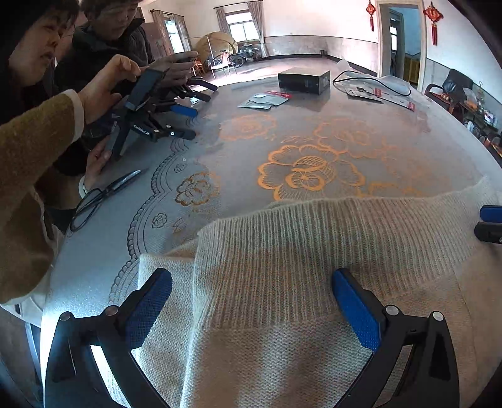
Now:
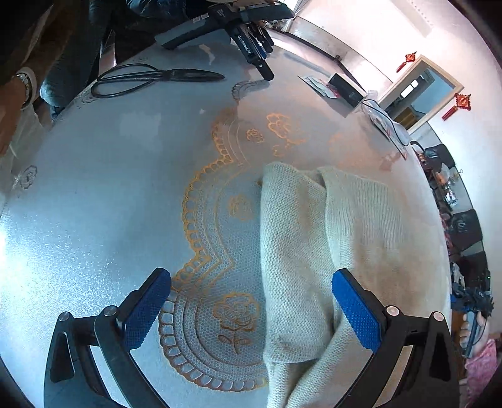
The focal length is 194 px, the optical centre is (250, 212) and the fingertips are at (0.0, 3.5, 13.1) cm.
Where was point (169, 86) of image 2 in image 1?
[109, 201]
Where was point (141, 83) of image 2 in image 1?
[92, 209]
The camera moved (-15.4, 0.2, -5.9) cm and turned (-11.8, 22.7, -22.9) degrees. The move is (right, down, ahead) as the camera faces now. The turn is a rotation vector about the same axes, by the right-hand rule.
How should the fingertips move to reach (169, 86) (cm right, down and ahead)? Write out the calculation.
Match in image 1: (109, 201)
Lens distortion: too large to triangulate
Depth by eye ≈ 18.1 cm
Right of the camera ≈ -9.8 cm
Down from the camera ≈ -15.2 cm
Offset = (right, down, depth) − fingertips = (-9.8, -15.2, 18.1) − (0.0, 3.5, 13.1) = (-9.8, -18.7, 5.0) cm
Is that point where the fingertips would close? no
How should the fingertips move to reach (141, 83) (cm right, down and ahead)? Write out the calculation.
Match in image 1: (92, 209)
Lens distortion: too large to triangulate
Depth by eye ≈ 16.7 cm
Right of the camera ≈ -13.3 cm
Down from the camera ≈ -15.6 cm
Offset = (right, down, depth) − fingertips = (-13.3, -15.6, 16.7) − (0.0, 3.5, 13.1) = (-13.3, -19.1, 3.6) cm
Is that point where the fingertips would close? no
